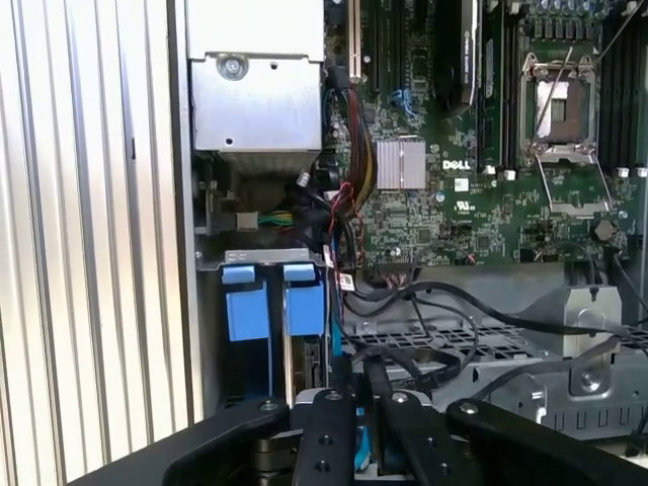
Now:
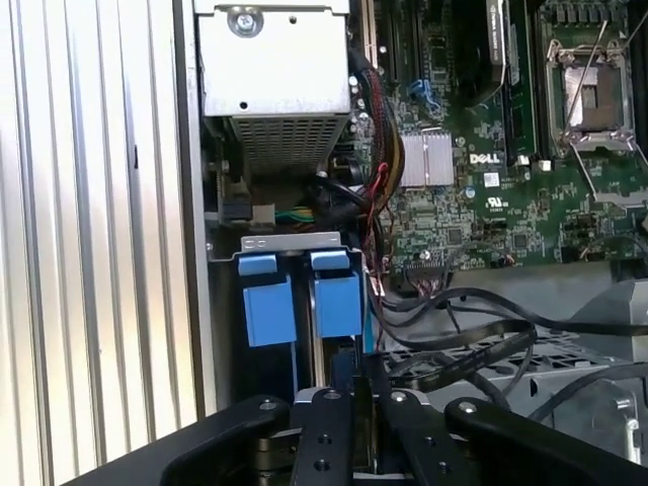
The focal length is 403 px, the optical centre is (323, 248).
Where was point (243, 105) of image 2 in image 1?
[228, 141]
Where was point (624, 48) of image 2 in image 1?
[595, 64]
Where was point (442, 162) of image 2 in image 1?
[416, 168]
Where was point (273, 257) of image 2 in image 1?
[252, 269]
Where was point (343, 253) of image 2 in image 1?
[311, 267]
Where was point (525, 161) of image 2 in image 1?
[492, 171]
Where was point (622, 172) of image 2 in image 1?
[582, 182]
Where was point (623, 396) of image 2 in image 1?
[538, 389]
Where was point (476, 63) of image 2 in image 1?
[450, 81]
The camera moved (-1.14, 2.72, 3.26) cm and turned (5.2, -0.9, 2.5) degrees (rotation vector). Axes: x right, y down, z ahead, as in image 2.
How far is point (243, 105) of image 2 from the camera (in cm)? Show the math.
Same point in image 1: (228, 141)
Lens distortion: small
Corrected for the turn = (228, 141) rotated by (-5.2, 0.9, -2.5) degrees = (233, 184)
Disparity in y = 184 - 105 = 79 px
Pixels from centre = 184 - 248 = -64 px
Depth = (focal length · move down - pixels from centre · move ahead) / disparity = (403 · 2.72 - (-64) · 3.26) / 79 = (1096.16 - (-208.64)) / 79 = 1304.8 / 79 = 16.5 cm
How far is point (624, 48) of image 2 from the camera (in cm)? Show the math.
Same point in image 1: (595, 64)
Lens distortion: small
Corrected for the turn = (595, 64) rotated by (-5.2, 0.9, -2.5) degrees = (587, 94)
Disparity in y = 94 - 48 = 46 px
Pixels from centre = 94 - 248 = -154 px
Depth = (focal length · move down - pixels from centre · move ahead) / disparity = (403 · 2.72 - (-154) · 3.26) / 46 = (1096.16 - (-502.04)) / 46 = 1598.2 / 46 = 34.7 cm
